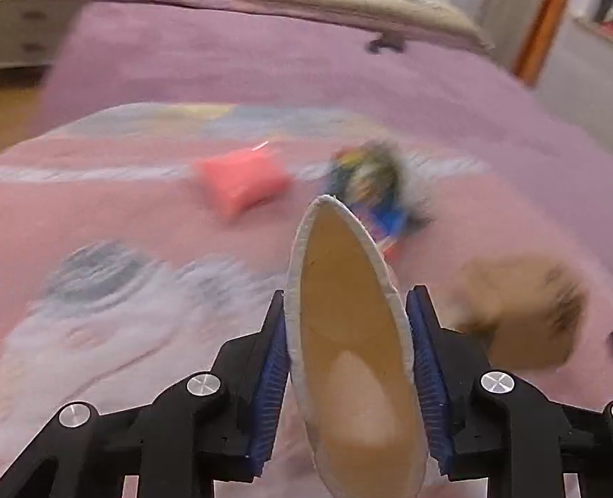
How far into the scene is point (259, 34), counting from the camera (millimeters)? Use a full sentence. Answer: Along the camera's viewing axis, point (259, 34) is 1178 millimeters out.
How far into the scene is point (587, 338), counting from the camera (millimeters)? Use a full sentence. Answer: Along the camera's viewing axis, point (587, 338) is 288 millimeters out.
How far into the scene is point (533, 172), counting from the camera (millimeters)? Use a full sentence. Answer: Along the camera's viewing axis, point (533, 172) is 939 millimeters out.
How far into the scene is point (481, 398), counting from the camera (millimeters)? Use a full sentence. Answer: Along the camera's viewing axis, point (481, 398) is 75 millimeters out.
How far into the scene is point (210, 19), counting from the camera (millimeters)? Use a full sentence. Answer: Along the camera's viewing axis, point (210, 19) is 1199 millimeters out.
